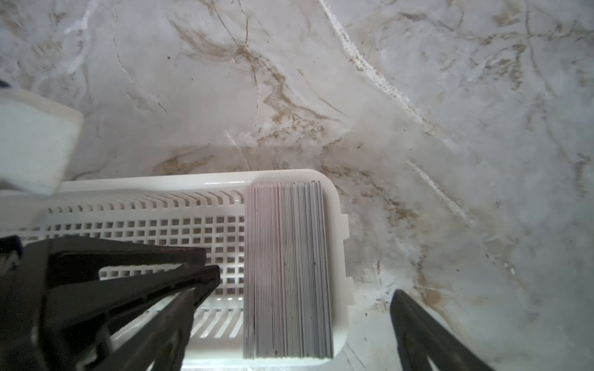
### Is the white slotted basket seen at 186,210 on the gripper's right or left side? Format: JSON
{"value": "left"}

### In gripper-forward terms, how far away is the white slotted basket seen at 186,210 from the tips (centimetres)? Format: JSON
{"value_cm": 8}

